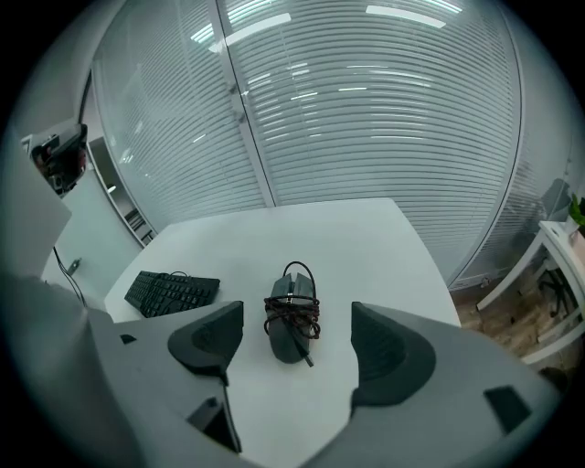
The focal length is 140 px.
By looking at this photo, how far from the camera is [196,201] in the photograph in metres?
0.584

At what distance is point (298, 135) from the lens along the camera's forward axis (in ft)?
1.223

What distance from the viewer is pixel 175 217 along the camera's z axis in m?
0.686

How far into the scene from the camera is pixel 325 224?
0.362 metres

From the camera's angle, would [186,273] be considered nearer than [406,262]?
No

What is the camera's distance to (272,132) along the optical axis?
0.378m

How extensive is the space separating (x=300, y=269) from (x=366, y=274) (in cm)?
12.9

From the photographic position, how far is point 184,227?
0.601 metres

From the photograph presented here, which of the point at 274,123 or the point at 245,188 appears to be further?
the point at 245,188

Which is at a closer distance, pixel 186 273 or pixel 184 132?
pixel 186 273

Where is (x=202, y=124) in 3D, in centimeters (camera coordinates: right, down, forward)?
(-34.3, -41.4, 38.1)

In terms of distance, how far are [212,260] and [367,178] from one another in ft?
1.791

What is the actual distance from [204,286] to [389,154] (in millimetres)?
627

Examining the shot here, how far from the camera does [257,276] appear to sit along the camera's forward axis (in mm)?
282

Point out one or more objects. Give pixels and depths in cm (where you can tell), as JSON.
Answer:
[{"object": "dark grey mouse", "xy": [292, 327]}, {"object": "white table", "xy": [321, 247], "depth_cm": 30.7}]

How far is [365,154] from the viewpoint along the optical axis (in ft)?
1.208

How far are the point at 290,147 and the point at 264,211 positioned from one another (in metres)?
0.235

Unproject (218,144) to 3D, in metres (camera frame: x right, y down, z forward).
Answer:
(-0.284, -0.337, 0.429)
